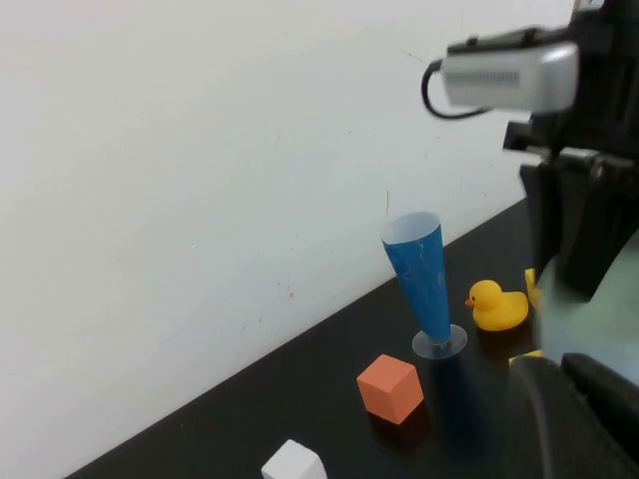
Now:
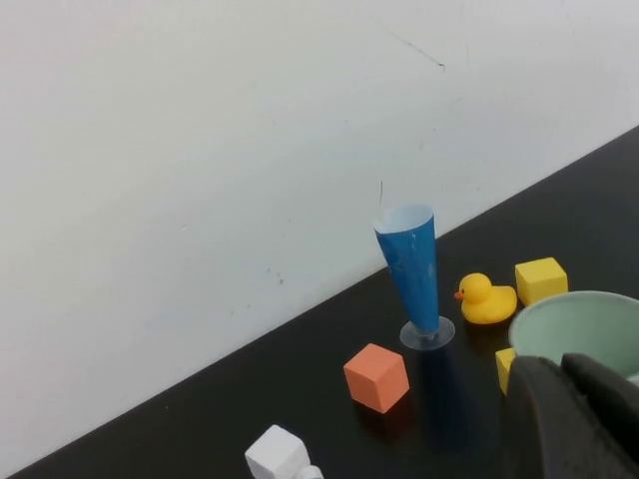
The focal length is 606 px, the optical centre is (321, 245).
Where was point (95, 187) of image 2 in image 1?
[104, 208]
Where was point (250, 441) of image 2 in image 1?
[265, 457]
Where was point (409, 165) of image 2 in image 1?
[414, 174]
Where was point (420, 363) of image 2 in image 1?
[434, 372]
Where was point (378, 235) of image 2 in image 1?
[386, 245]
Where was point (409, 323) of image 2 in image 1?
[421, 333]
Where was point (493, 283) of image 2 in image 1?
[504, 290]
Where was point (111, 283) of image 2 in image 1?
[123, 304]
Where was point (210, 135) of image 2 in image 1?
[215, 153]
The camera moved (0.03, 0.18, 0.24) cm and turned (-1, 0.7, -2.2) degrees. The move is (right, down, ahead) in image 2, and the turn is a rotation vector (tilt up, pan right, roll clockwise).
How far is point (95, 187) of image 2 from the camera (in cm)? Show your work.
In image 1: (104, 208)
Lens distortion: small
Without the rotation = (104, 208) rotated by (1, -0.7, 2.2) degrees = (97, 189)
Disparity in x = 97 − 95 = 2 px, too small to triangulate
Depth by eye ≈ 54.2 cm
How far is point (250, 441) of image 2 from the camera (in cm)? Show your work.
In image 1: (265, 457)
Lens distortion: small
Without the rotation = (265, 457) rotated by (1, -0.7, 2.2) degrees = (250, 443)
Disparity in y = 443 − 441 = 2 px, too small to triangulate
Depth by eye ≈ 52.1 cm
